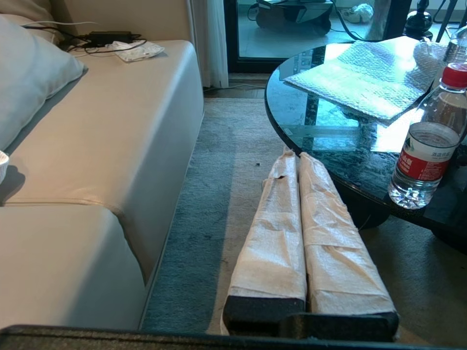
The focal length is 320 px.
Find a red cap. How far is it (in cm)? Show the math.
Pixel: (457, 77)
Edges: (455, 87), (460, 64)
Apparent size = sqrt((460 - 455)^2 + (87 - 64)^2) = 24 px
True size ≈ 2.8 cm
Depth = focal length * true size / apparent size = 320 * 2.8 / 24 = 37.3 cm
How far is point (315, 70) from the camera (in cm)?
89.6
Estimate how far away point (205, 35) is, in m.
1.57
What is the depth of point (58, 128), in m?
0.65
